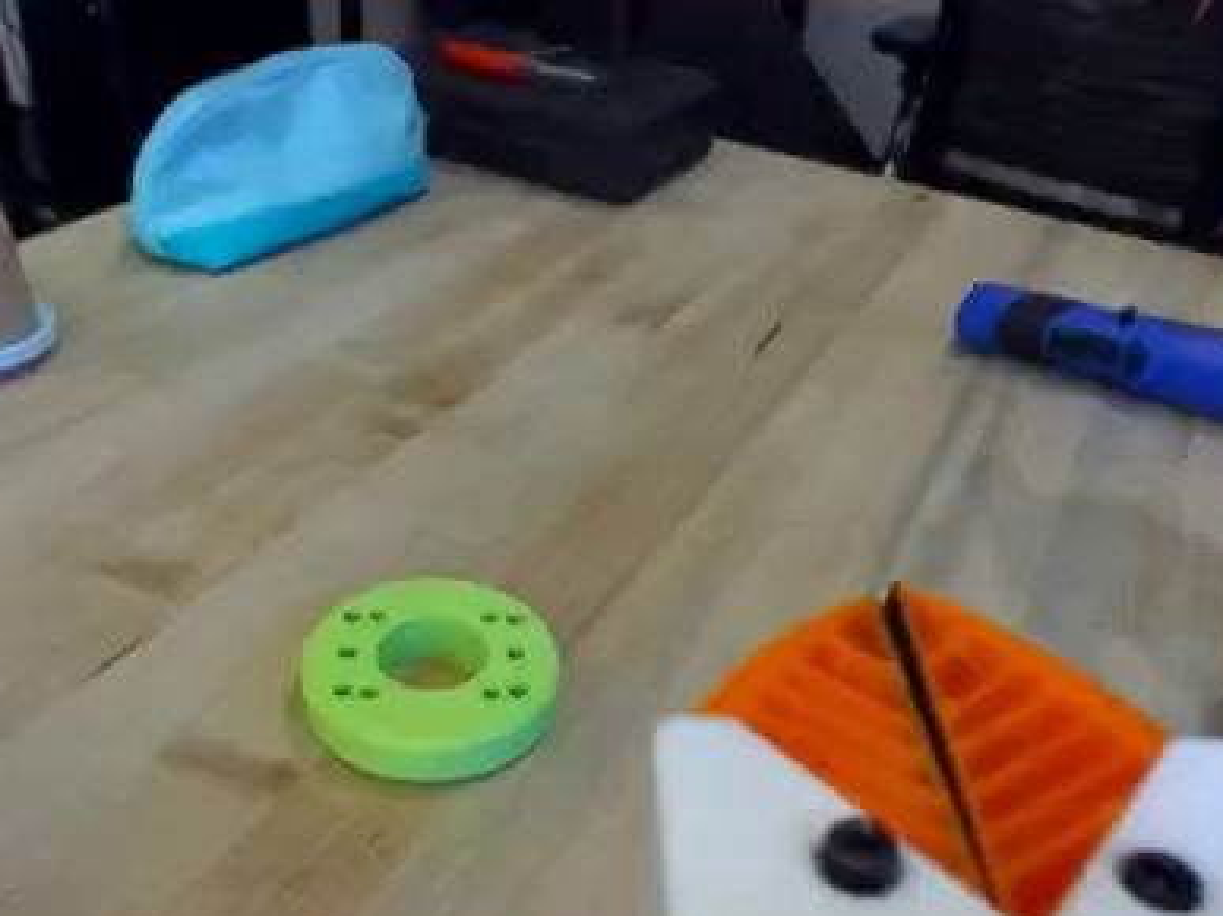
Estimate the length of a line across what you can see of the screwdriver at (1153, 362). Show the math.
Real size ~ 4.2 cm
Endpoints: (1146, 397), (1162, 319)
Size in pixels = sqrt((1162 - 1146)**2 + (397 - 319)**2) = 80 px
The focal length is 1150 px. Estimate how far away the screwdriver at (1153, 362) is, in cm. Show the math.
Distance = focal length * real size / size in pixels = 1150 * 4.2 / 80 = 60.4 cm
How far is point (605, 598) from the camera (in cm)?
45.9
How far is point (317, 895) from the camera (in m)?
0.337
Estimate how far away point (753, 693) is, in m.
0.146
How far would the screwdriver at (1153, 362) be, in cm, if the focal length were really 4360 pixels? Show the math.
Distance = focal length * real size / size in pixels = 4360 * 4.2 / 80 = 228.9 cm
